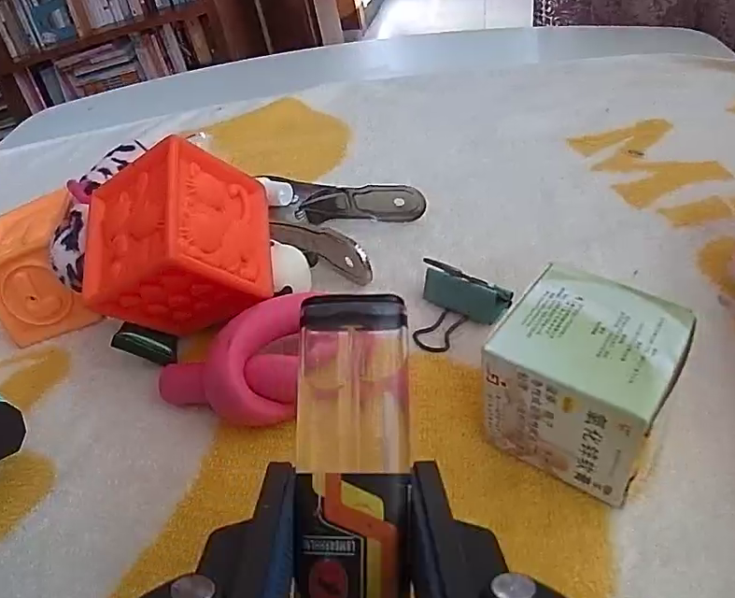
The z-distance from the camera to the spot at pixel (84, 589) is 156 millimetres.
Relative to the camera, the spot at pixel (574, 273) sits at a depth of 166 millimetres.
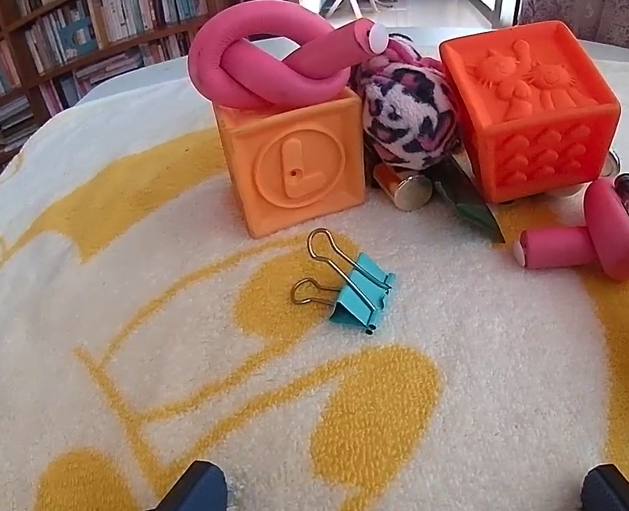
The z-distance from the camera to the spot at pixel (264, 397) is 126 millimetres.
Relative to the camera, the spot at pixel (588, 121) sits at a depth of 119 millimetres.
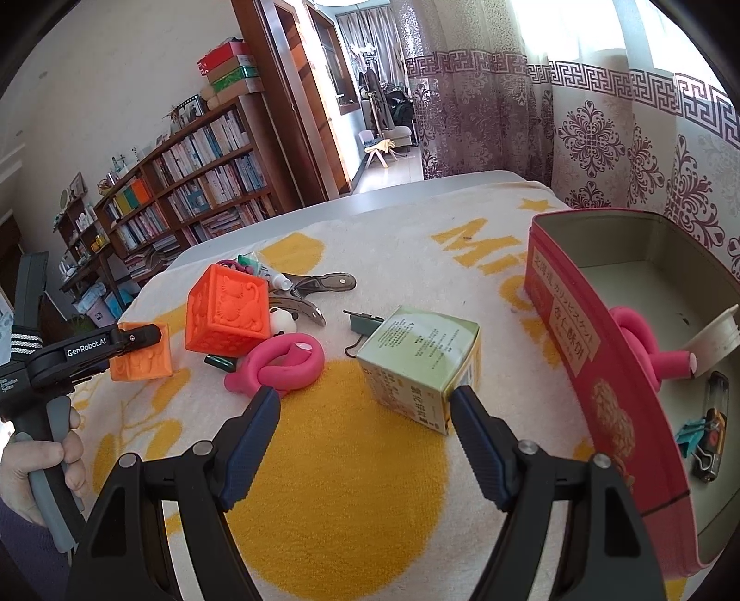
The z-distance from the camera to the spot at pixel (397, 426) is 152 millimetres.
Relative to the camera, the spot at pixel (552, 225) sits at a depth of 176 millimetres.
